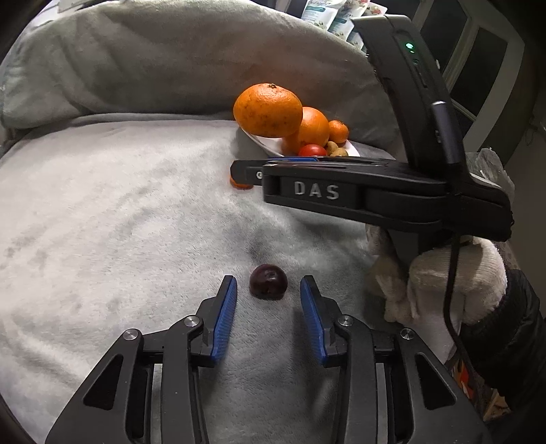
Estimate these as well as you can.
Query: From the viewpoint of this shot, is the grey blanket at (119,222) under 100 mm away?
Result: no
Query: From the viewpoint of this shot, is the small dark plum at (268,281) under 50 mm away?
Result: no
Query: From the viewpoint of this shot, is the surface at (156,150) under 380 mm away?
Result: yes
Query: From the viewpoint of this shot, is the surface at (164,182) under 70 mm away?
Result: no
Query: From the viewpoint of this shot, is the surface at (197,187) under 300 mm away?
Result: yes
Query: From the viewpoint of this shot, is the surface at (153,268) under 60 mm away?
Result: no
